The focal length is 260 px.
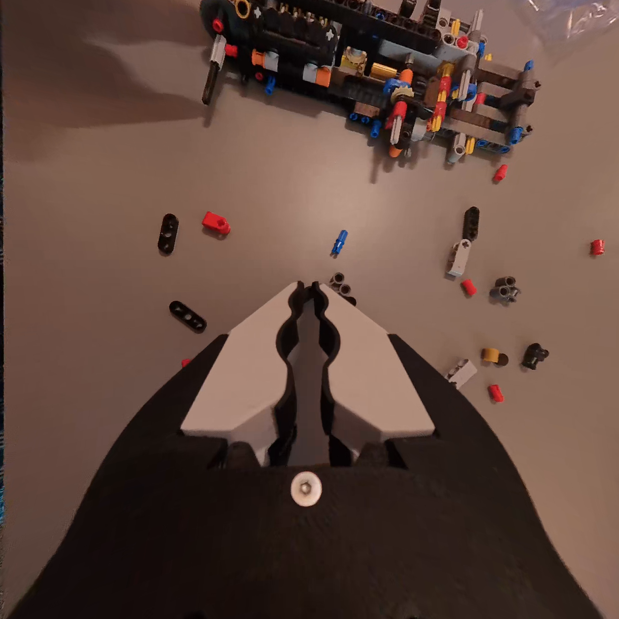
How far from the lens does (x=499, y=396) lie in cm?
16.0

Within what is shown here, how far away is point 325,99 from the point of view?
0.17 metres

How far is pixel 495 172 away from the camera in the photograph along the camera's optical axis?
18.1 cm

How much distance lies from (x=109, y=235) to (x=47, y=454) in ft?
0.41

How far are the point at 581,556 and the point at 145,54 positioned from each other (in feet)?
1.37

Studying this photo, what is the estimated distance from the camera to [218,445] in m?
0.06

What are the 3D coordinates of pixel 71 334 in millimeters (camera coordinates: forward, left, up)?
(148, 135, -14)

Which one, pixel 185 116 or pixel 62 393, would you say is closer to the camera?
pixel 62 393

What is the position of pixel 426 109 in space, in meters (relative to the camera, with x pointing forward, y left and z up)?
(0.152, -0.068, 0.117)

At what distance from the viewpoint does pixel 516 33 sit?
0.19 metres

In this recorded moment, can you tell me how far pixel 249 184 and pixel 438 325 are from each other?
151 millimetres

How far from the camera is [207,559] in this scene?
4.1cm

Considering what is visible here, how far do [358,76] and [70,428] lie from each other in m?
0.27

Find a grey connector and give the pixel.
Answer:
[337,282]

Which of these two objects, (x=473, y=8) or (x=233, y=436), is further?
(x=473, y=8)

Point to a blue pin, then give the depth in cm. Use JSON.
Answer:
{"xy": [339, 242], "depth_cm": 16.1}

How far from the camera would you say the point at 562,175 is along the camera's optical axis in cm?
18.5

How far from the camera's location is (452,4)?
0.621 ft

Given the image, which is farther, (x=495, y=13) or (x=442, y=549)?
(x=495, y=13)
